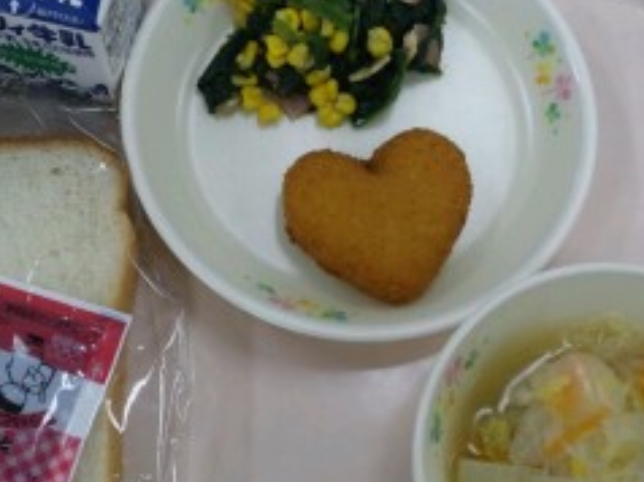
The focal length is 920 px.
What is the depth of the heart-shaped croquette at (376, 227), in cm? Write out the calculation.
Edge pixels: (281, 212), (469, 212)
Real size ~ 6.6 cm
Apparent size = 469 - 281 = 188 px
Distance from the camera = focal length * real size / apparent size = 920 * 6.6 / 188 = 32.3 cm
